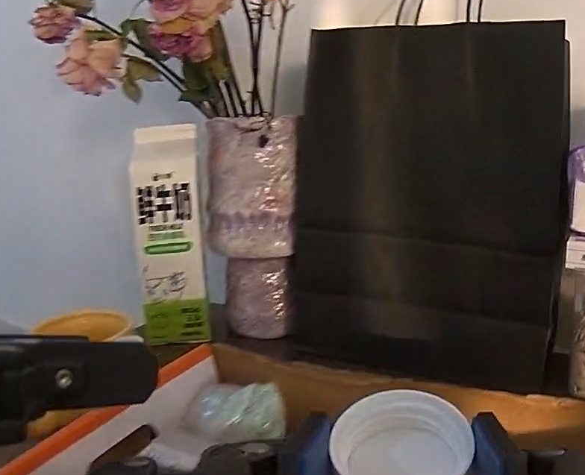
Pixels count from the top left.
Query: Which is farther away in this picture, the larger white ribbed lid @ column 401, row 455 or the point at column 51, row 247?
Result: That would be the point at column 51, row 247.
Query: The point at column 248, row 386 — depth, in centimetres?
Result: About 34.8 cm from the camera.
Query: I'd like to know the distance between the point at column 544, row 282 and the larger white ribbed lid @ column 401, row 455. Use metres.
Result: It comes to 0.354 m.
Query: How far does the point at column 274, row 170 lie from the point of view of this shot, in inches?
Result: That's 21.9 in.
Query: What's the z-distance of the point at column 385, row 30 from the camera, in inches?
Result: The depth is 19.3 in.
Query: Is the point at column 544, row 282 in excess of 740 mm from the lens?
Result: No.
